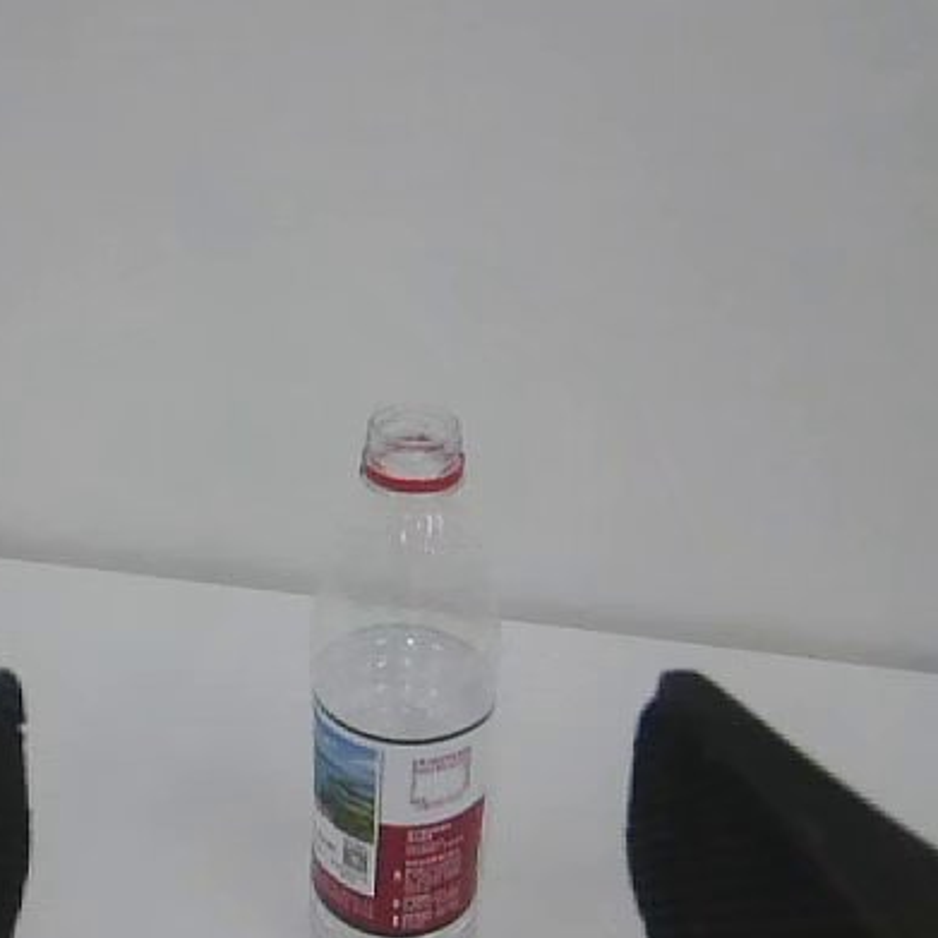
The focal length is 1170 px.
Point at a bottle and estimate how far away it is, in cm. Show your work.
Pixel: (406, 624)
Endpoints: (313, 696), (493, 705)
Apparent span = sqrt((493 - 313)^2 + (705 - 696)^2) = 180 px
Real span ≈ 5.7 cm
Depth = focal length * real span / apparent span = 1170 * 5.7 / 180 = 37.0 cm
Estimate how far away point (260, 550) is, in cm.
66.8
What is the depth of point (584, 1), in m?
0.49
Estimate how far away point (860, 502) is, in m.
0.57
